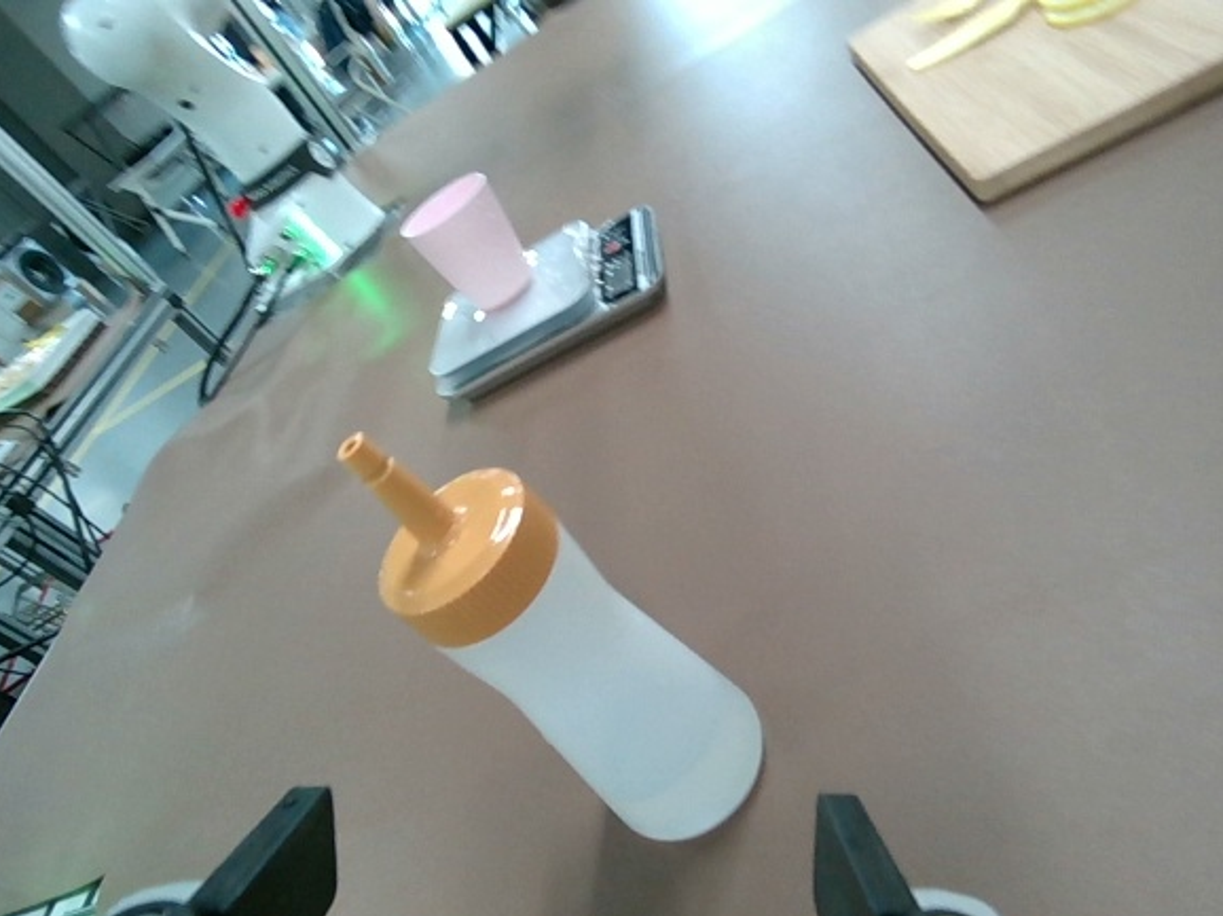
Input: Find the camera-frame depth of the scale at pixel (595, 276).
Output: 63.9 centimeters
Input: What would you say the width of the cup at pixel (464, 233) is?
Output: 6.6 centimeters
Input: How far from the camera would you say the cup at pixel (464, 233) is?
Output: 59.9 centimeters
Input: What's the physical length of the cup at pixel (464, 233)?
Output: 10.3 centimeters
